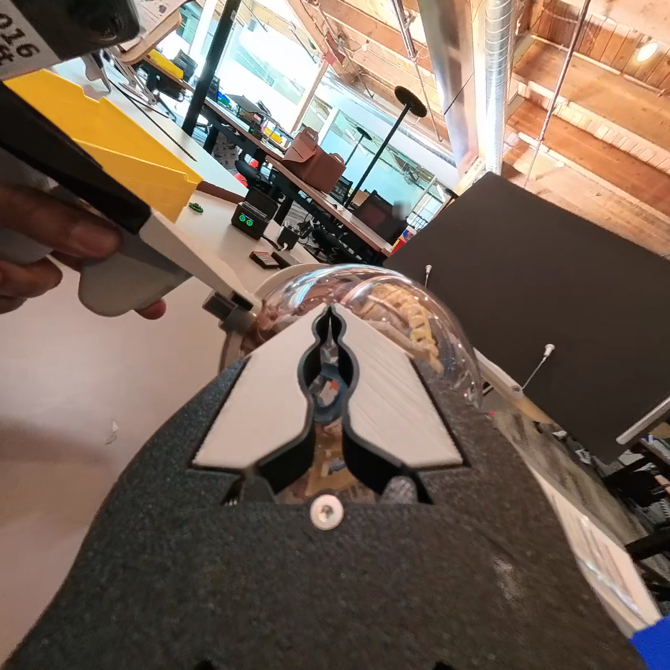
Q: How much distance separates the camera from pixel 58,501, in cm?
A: 15.8 centimetres.
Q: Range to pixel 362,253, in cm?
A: 201.9 centimetres.
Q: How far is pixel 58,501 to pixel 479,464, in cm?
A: 22.0 centimetres.
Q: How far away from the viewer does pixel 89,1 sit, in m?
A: 0.132 metres.
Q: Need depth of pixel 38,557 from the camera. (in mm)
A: 140 millimetres.
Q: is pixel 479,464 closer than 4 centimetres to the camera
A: No.
